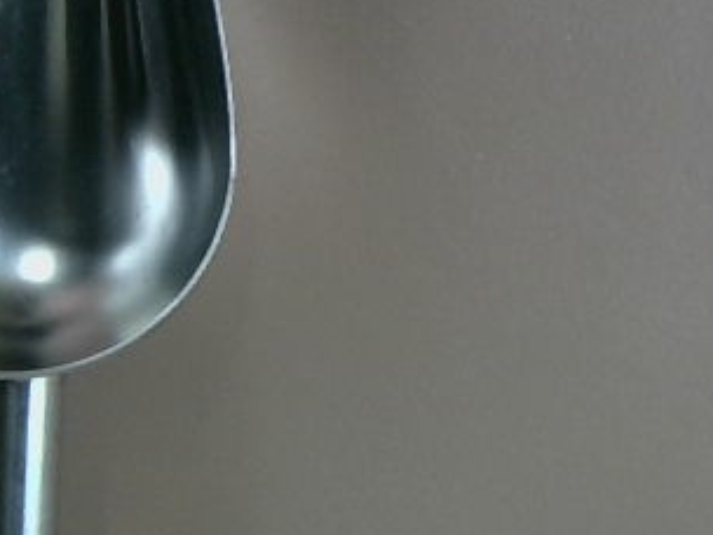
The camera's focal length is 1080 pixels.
Measured in 3D, the distance from point (282,259) to point (704,85) is 13 cm.
The distance from the camera to point (425,261) is 30 cm.
Point (526,271) is at a depth of 30 cm.
In this image, the depth of point (26,472) is roughly 26 cm.
